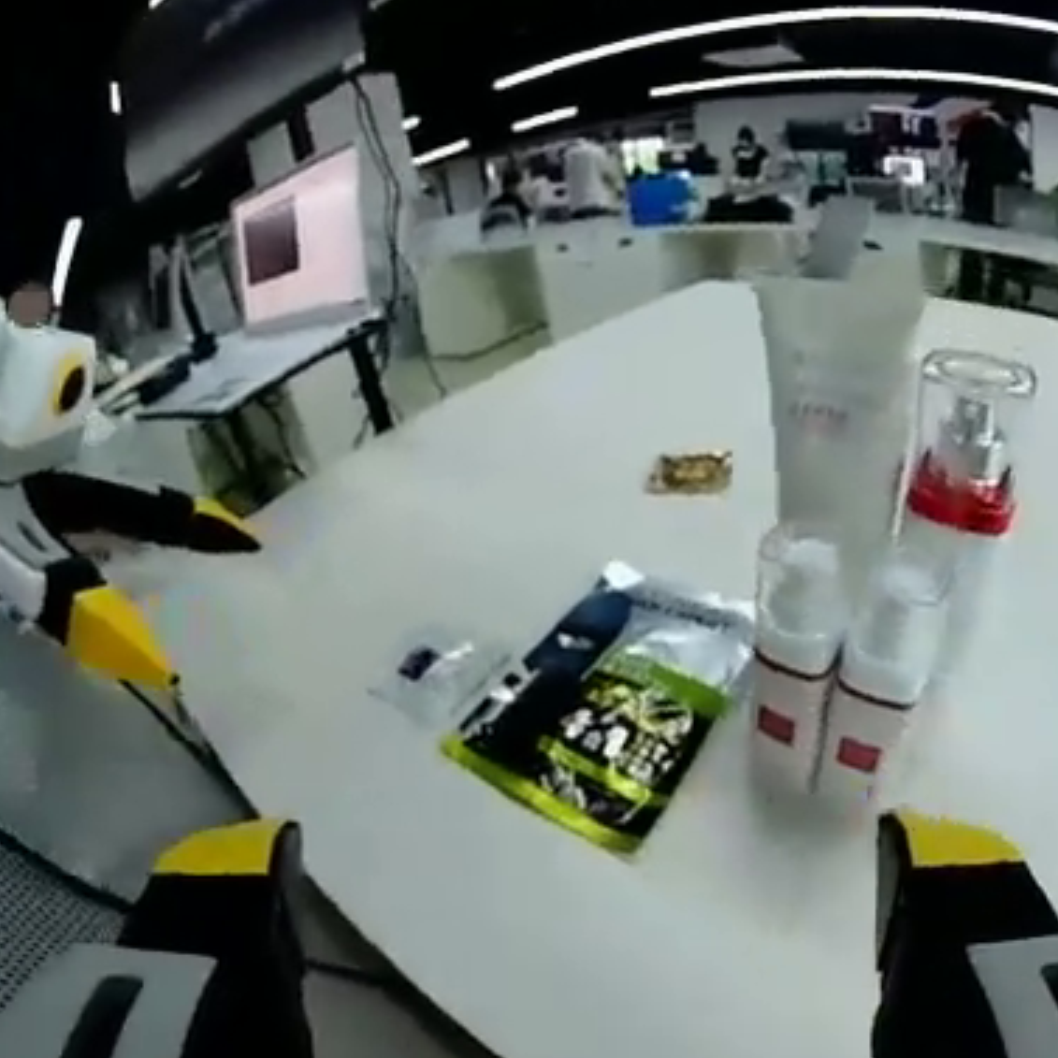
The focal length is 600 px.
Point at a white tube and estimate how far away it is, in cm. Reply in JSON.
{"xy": [837, 335], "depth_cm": 17.1}
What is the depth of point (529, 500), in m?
0.477
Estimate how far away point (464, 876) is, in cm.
22.3
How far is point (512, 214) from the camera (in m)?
3.844
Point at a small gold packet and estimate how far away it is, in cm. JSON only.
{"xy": [683, 475], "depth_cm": 46.2}
